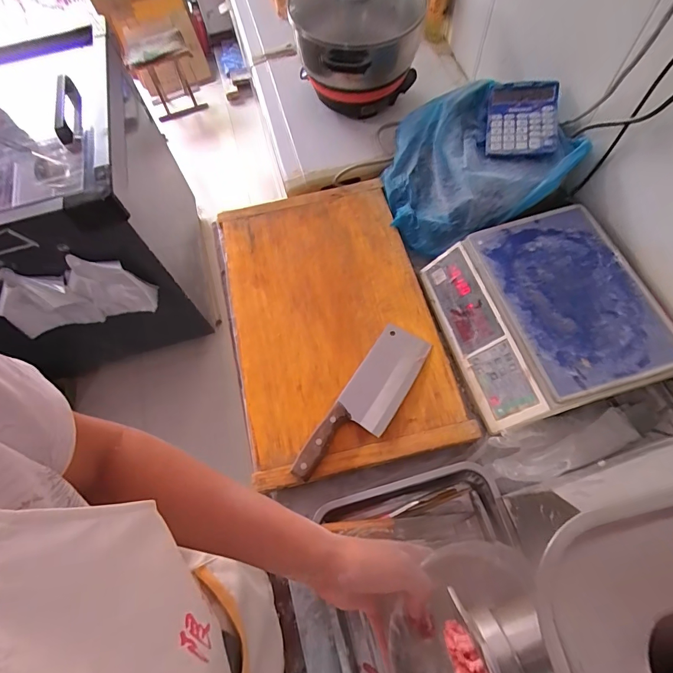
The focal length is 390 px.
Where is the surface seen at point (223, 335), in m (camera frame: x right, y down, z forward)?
(-0.493, -0.004, 1.692)

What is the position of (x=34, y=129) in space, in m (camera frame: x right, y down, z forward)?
(-1.089, -0.746, 1.398)

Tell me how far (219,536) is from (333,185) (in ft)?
2.399

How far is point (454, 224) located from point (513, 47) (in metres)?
0.504

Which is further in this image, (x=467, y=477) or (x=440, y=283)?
(x=440, y=283)

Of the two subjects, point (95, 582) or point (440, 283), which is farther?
point (440, 283)

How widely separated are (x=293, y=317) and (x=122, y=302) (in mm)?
746

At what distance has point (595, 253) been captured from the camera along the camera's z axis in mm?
666

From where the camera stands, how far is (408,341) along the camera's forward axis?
0.687 meters

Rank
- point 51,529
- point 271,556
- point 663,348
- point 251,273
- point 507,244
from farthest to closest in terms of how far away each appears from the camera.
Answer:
point 251,273 > point 507,244 > point 663,348 > point 271,556 > point 51,529

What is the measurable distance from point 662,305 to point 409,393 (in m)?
0.425

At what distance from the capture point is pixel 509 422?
617 millimetres

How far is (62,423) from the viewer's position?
1.015ft

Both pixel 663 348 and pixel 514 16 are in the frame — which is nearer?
pixel 663 348

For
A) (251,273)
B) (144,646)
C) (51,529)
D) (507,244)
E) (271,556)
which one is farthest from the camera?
(251,273)

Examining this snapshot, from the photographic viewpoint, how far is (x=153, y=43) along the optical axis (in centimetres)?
144.8

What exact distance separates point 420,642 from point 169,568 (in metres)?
0.299

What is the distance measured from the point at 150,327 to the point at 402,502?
49.03 inches

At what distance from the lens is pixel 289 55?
99.3 cm

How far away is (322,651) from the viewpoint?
1.719ft

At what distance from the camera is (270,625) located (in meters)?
0.522

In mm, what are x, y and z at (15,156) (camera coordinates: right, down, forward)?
(-1053, -592, 1272)

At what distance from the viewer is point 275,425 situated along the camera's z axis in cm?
63.4
